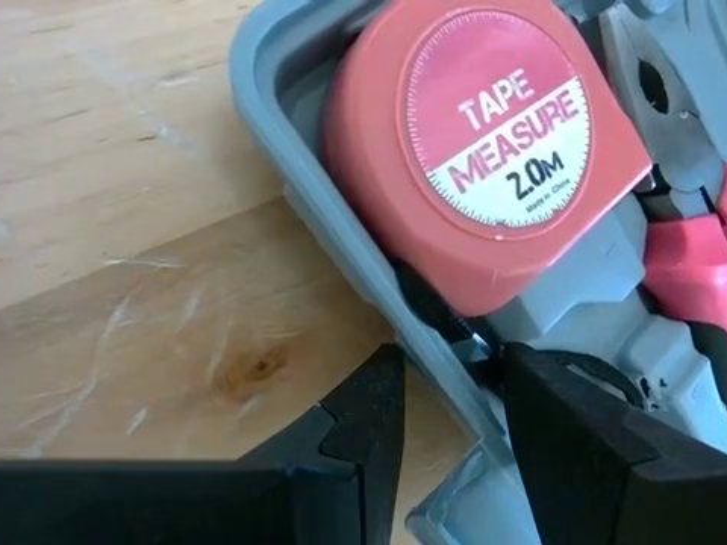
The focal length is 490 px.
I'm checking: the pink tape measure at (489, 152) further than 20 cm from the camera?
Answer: no
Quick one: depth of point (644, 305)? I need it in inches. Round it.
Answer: 5 in
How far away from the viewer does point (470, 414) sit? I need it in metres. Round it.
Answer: 0.09 m
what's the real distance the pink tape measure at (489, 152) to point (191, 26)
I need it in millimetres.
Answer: 64 mm
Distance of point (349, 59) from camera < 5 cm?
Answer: no
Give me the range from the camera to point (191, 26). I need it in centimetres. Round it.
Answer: 10 cm
